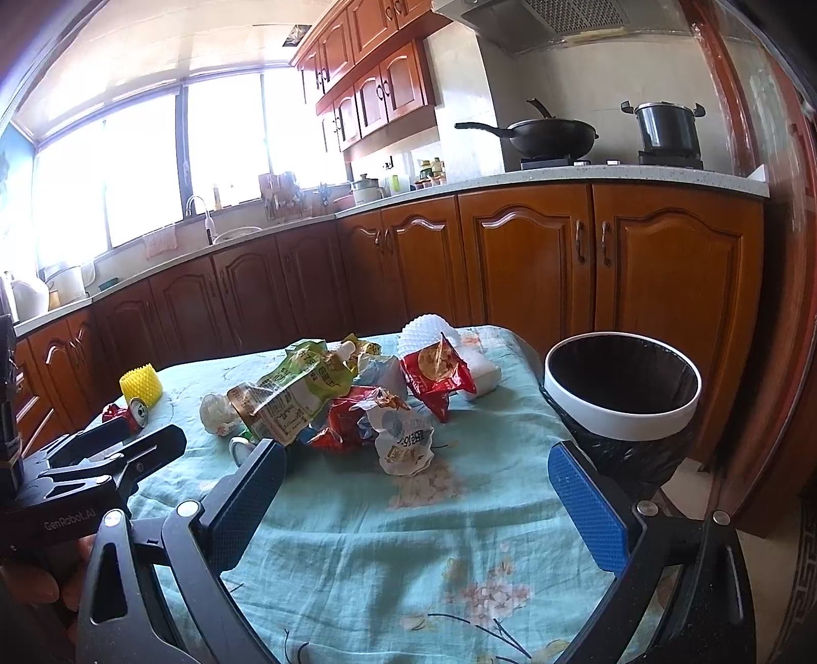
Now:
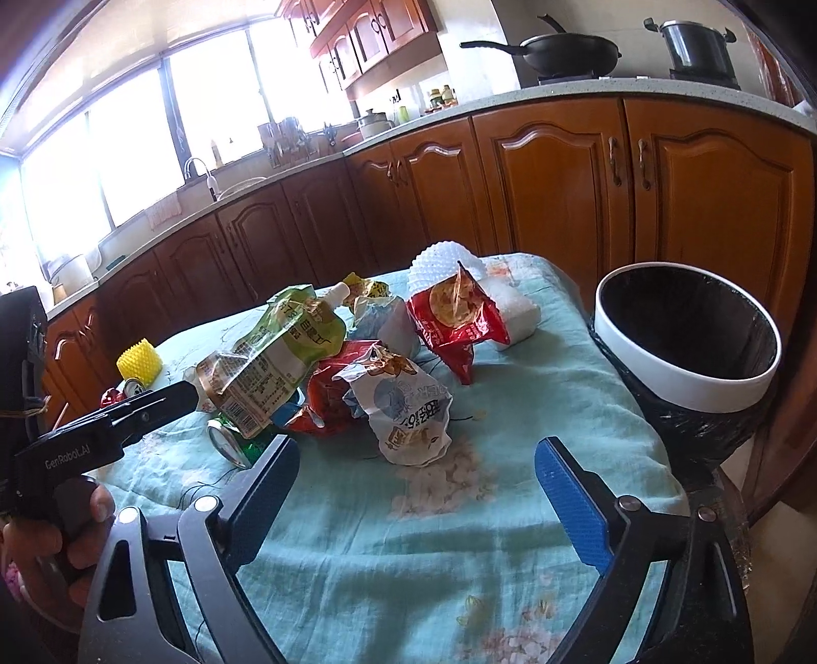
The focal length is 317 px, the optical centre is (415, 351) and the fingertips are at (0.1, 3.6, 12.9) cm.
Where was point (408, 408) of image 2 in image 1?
[404, 432]
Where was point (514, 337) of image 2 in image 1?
[480, 390]
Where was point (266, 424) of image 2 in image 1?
[288, 442]
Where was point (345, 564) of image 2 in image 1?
[358, 538]
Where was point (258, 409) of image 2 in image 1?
[281, 431]
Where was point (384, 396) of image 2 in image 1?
[389, 421]
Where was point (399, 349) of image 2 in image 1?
[396, 393]
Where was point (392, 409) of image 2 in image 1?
[394, 431]
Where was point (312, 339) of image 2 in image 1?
[326, 382]
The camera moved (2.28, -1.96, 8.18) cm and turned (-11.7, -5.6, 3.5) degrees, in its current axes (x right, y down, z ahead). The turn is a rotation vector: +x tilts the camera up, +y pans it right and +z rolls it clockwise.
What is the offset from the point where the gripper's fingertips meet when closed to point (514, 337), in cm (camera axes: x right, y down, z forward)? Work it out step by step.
In image 1: (480, 390)
Lens distortion: too large to triangulate
Estimated depth ≈ 25.7 cm
Right of the camera ≈ 8.4 cm
Down from the camera ≈ -1.1 cm
From the fingertips = (right, down, depth) − fingertips = (8.4, -1.1, 25.7) − (0.1, 3.6, 12.9) = (8.3, -4.7, 12.8) cm
Would closing now pinch that exact spot? no
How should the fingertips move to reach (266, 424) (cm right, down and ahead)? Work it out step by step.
In image 1: (288, 442)
Lens distortion: large, but it mostly cancels out here
Without the rotation = (288, 442) rotated by (11.7, 5.6, -3.5) degrees = (330, 379)
Parallax in x = 330 − 266 = 64 px
Pixels from centre = 330 − 415 = -85 px
Depth = (focal length × move right − pixels from centre × move ahead) / parallax = (317 × 2.28 − (-85) × 8.18) / 64 = (722.76 − (-695.3)) / 64 = 1418.06 / 64 = 22.2 cm
Right of the camera ≈ -11.6 cm
Down from the camera ≈ 5.7 cm
From the fingertips = (right, down, depth) − fingertips = (-11.6, 5.7, 22.2) − (0.1, 3.6, 12.9) = (-11.7, 2.1, 9.3) cm
Would closing now pinch that exact spot? no
